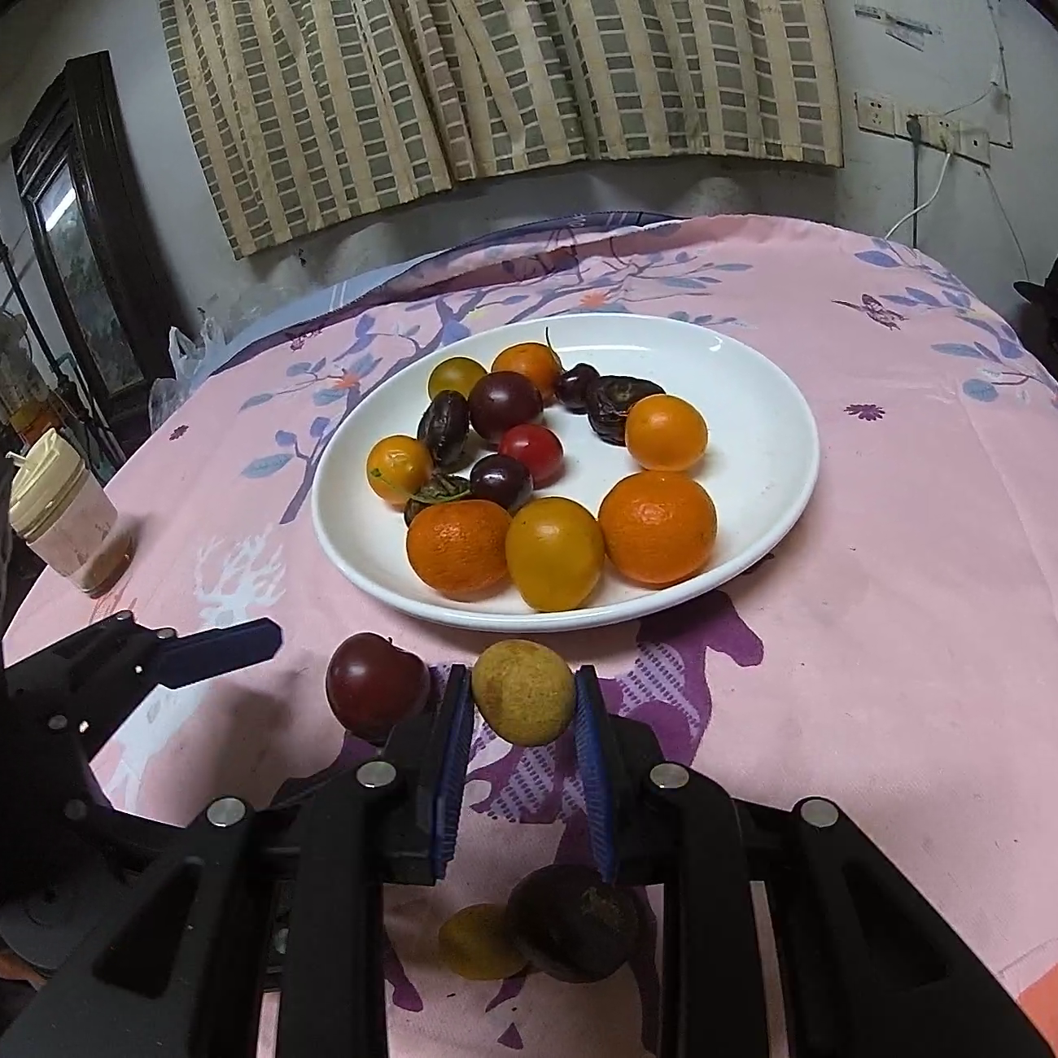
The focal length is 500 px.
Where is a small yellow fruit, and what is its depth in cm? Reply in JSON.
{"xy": [519, 702], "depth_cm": 10.8}
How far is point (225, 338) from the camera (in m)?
1.059
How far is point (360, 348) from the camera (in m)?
0.441
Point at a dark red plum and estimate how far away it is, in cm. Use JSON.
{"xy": [377, 686], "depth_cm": 16.0}
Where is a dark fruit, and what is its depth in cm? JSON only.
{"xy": [574, 924], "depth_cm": 10.1}
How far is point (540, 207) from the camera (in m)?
0.884
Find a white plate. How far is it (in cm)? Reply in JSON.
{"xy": [774, 391], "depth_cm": 23.2}
